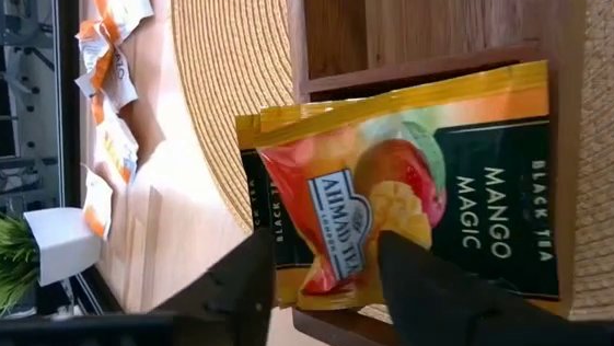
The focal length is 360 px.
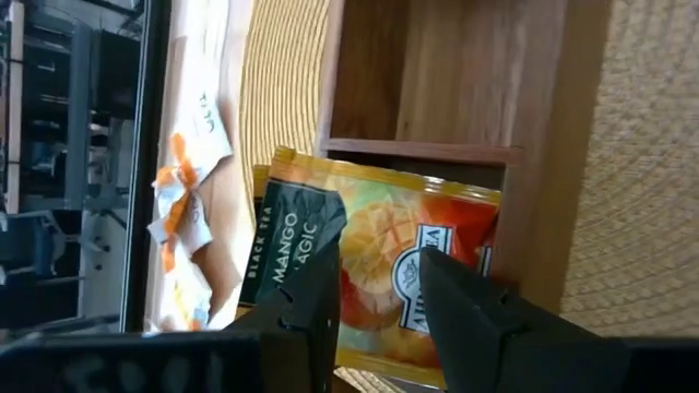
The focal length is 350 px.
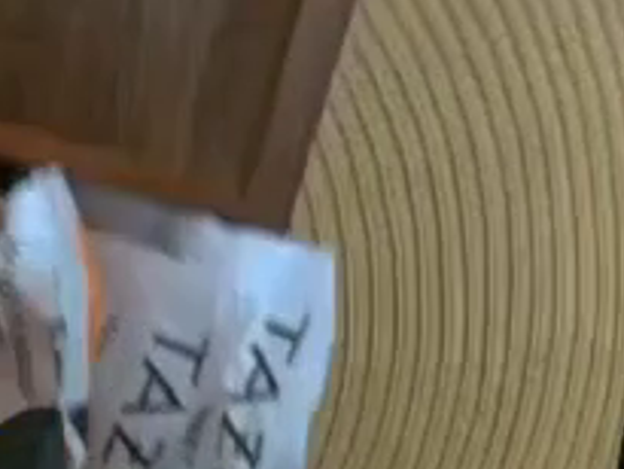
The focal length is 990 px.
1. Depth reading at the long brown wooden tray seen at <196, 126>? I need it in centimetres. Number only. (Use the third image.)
19.5
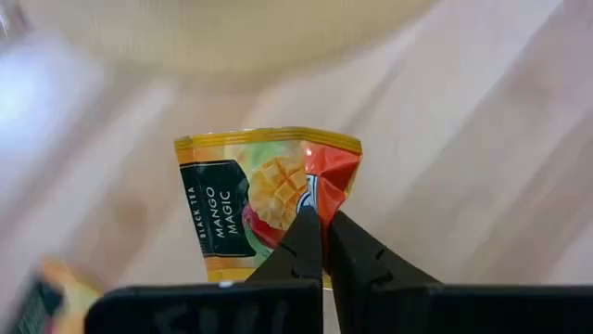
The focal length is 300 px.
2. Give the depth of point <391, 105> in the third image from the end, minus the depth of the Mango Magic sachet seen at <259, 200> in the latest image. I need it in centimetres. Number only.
4.4
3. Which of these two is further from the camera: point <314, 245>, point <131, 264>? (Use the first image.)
point <131, 264>
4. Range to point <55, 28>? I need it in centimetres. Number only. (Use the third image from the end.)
233.2
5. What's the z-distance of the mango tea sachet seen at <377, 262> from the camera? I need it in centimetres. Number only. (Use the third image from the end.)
10.6
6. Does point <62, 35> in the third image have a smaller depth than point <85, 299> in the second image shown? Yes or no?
Yes.
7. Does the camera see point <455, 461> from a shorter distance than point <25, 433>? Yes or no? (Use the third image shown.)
No.
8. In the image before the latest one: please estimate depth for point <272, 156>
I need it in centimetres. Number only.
15.3
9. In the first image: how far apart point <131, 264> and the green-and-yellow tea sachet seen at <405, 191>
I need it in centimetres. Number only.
37.6
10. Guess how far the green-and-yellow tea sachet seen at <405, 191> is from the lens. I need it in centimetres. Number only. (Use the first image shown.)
10.0
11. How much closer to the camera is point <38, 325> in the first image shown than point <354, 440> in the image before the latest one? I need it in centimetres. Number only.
18.3
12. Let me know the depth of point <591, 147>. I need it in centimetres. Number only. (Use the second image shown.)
11.6
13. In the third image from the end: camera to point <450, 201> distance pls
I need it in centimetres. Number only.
10.3
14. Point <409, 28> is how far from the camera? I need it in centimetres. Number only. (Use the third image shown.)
20.6
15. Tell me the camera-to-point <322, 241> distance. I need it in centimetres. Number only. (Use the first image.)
10.8
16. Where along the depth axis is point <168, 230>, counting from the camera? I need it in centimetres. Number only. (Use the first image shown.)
31.9
